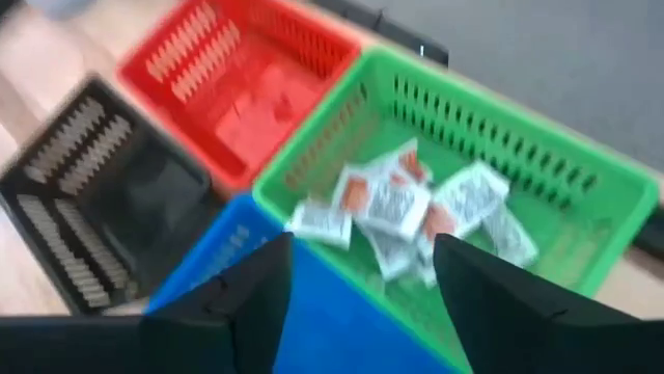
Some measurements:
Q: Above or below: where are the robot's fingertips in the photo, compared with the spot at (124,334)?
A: The robot's fingertips appear above the spot at (124,334) in the photo.
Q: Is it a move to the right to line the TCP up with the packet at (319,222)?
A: no
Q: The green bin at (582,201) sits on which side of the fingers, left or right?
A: Going by the photo, right.
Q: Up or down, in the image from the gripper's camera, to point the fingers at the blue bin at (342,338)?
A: That's a move down.
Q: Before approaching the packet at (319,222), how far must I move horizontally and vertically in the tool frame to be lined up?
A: Move 0.7 inches to the left and 0.9 inches down.
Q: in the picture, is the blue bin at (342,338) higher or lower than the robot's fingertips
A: In the picture, the blue bin at (342,338) appears lower than the robot's fingertips.
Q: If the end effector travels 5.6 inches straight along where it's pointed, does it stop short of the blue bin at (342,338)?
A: no
